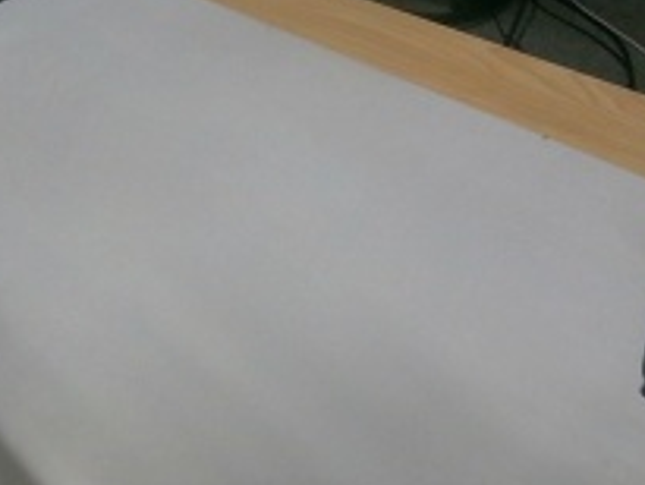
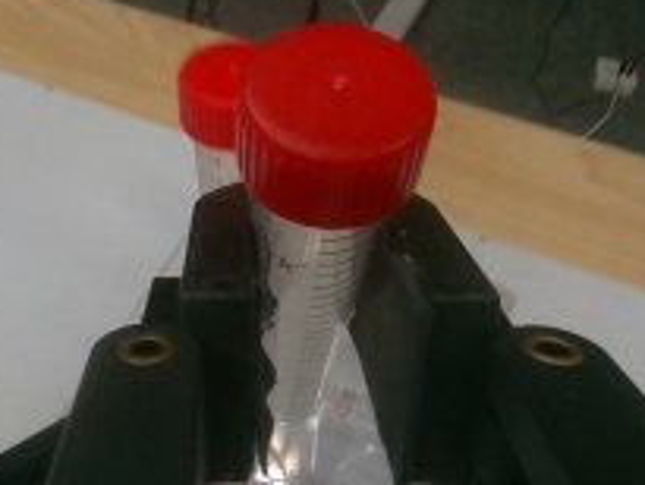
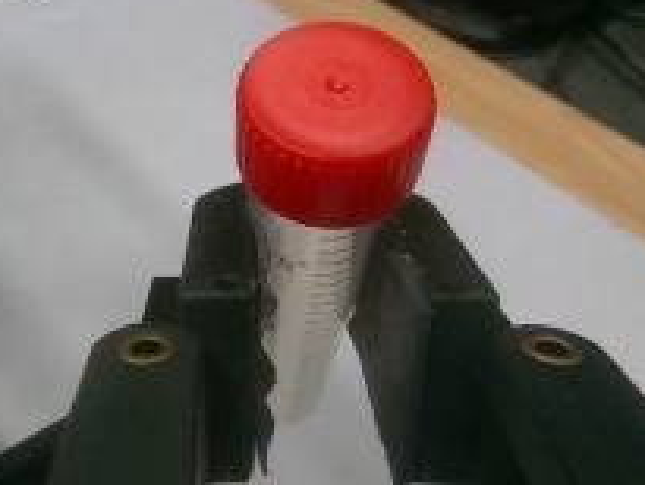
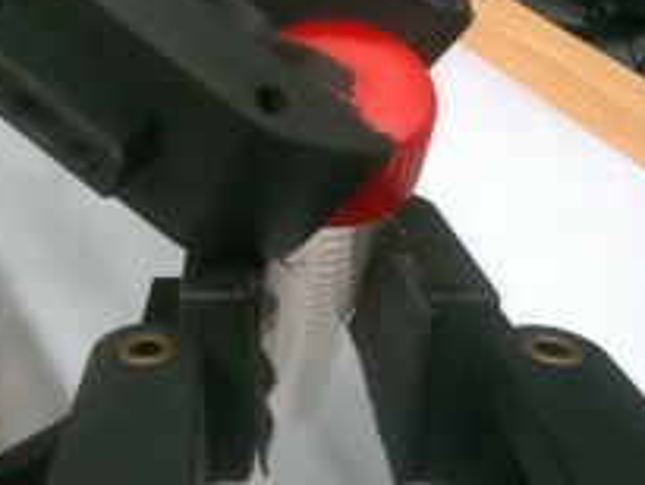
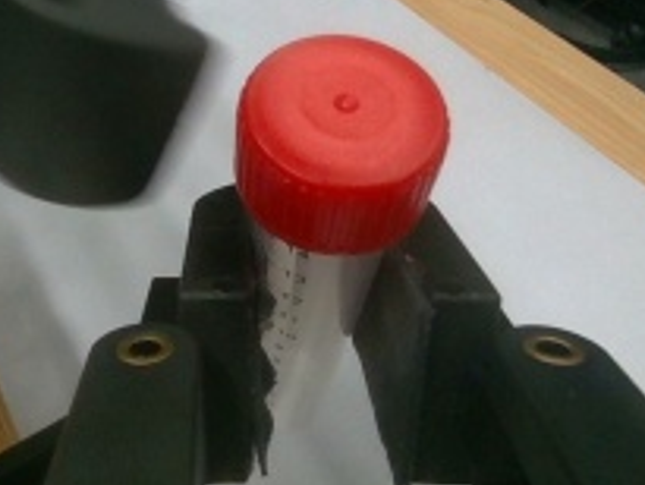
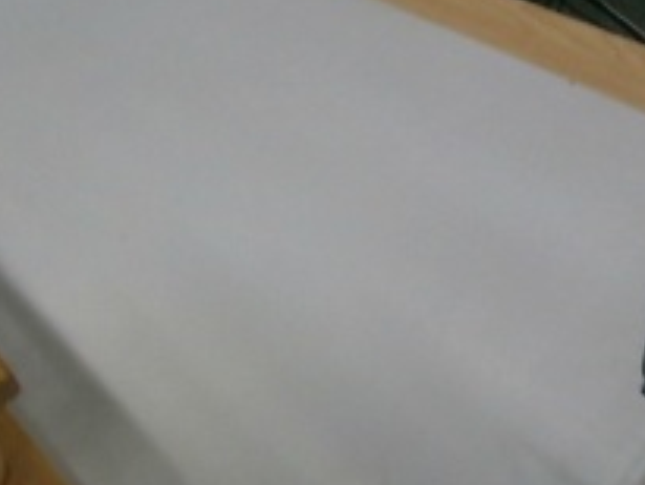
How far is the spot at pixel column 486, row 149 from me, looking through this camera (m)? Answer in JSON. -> {"estimate_m": 0.345}
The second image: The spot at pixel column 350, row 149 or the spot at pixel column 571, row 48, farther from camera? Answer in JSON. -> {"estimate": "spot at pixel column 571, row 48"}
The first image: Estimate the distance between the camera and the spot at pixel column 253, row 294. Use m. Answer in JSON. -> {"estimate_m": 0.305}
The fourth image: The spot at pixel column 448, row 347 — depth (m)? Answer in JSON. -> {"estimate_m": 0.088}
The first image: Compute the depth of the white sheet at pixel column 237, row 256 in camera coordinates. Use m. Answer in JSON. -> {"estimate_m": 0.321}
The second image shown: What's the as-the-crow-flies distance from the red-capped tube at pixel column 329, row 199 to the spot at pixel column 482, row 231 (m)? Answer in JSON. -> {"estimate_m": 0.250}
